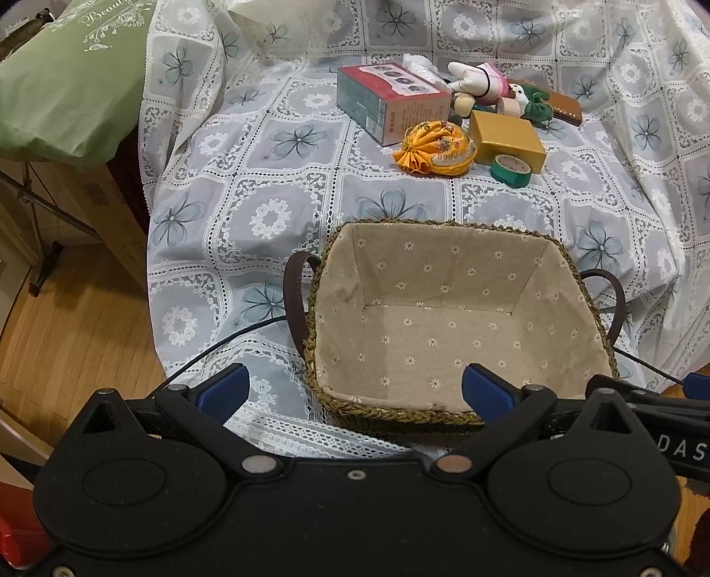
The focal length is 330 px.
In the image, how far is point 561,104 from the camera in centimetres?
44.0

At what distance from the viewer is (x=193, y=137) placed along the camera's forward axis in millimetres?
401

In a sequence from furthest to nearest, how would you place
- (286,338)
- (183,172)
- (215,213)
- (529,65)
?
(529,65)
(183,172)
(215,213)
(286,338)

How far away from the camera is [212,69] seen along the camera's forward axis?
0.397m

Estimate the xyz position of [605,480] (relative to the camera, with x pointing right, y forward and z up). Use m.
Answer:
(0.047, 0.041, -0.036)

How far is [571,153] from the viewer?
387mm

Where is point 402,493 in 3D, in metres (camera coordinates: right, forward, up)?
(0.008, 0.051, -0.036)

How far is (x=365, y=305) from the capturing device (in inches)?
13.88

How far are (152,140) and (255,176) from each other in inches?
6.82

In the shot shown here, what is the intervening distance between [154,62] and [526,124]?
0.512 metres

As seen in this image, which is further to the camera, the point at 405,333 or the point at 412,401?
the point at 405,333

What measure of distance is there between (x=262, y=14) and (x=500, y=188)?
525 mm

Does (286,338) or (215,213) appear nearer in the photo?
(286,338)

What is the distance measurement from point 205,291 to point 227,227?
86 millimetres

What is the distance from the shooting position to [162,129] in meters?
0.354

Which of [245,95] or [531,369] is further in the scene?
[245,95]

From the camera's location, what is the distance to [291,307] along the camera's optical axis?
0.218m

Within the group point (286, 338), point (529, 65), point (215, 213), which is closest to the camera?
point (286, 338)

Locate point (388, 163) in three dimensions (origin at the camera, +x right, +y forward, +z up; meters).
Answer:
(0.035, 0.359, 0.143)

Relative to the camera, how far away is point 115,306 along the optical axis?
955 mm

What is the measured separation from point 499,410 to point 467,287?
0.815ft

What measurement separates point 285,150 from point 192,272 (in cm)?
18.3

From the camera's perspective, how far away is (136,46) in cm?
28.6
